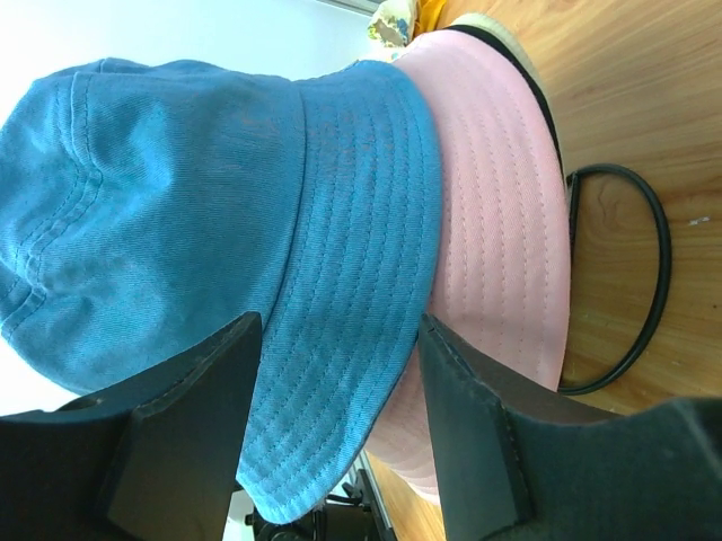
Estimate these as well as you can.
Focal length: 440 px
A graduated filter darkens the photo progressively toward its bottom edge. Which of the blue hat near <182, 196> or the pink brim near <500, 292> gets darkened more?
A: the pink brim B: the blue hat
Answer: A
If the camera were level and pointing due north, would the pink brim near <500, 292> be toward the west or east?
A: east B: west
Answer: A
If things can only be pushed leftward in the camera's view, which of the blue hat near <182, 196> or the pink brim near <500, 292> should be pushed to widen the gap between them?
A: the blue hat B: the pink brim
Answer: A
